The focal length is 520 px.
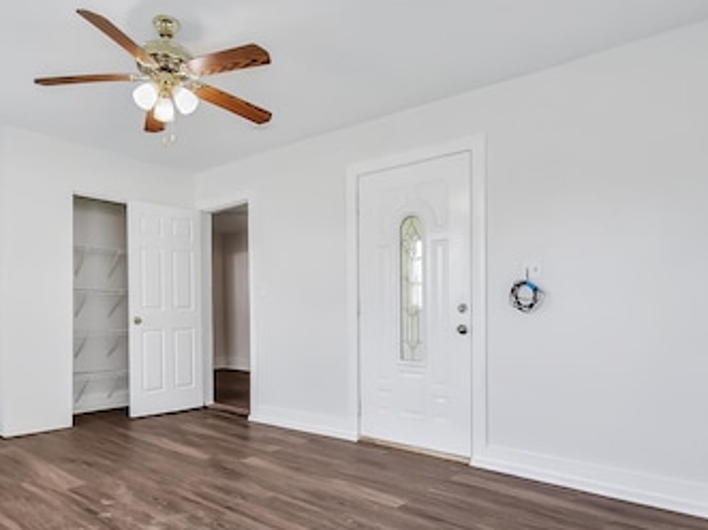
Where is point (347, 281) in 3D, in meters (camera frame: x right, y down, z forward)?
(-0.08, 0.14, 3.98)

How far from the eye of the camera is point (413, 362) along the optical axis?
12.0ft

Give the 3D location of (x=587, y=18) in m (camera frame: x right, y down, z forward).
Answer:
(1.08, -1.16, 2.79)

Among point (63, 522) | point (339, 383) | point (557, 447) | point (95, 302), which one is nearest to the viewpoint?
point (63, 522)

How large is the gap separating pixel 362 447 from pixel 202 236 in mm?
2746

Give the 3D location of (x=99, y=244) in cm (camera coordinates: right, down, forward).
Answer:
(-257, -19, 492)

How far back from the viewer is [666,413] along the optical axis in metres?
2.76

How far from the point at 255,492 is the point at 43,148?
10.6ft

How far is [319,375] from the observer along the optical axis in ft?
13.5

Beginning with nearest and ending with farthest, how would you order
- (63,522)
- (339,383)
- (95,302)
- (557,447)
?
(63,522) → (557,447) → (339,383) → (95,302)

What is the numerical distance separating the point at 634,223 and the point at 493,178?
0.82 metres

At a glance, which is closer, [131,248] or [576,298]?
[576,298]

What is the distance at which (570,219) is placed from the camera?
3.13 metres

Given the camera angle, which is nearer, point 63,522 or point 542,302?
point 63,522

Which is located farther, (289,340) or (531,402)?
(289,340)

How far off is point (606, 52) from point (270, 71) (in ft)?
6.02

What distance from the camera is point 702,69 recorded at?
9.40ft

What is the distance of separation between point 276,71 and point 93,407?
143 inches

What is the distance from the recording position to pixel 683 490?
2.66 meters

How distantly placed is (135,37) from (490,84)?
2.12 m

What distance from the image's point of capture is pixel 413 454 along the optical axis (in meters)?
3.49

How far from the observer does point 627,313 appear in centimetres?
292

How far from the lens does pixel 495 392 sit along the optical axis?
3.27 metres
